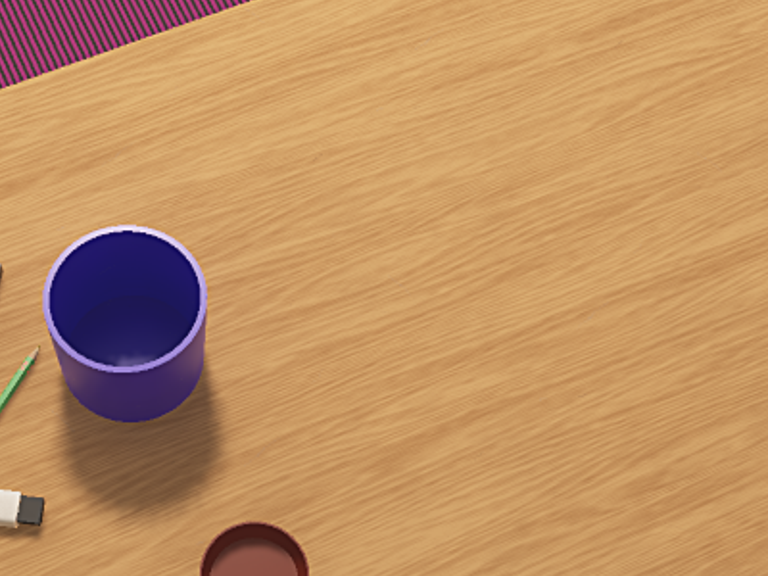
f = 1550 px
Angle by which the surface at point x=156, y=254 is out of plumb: 2 degrees
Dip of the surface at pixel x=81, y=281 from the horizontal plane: 88 degrees
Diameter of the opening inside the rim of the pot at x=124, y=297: 9.6 cm
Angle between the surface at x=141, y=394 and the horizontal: 88 degrees
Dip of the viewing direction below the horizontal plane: 63 degrees
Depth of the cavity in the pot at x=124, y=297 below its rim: 8.9 cm
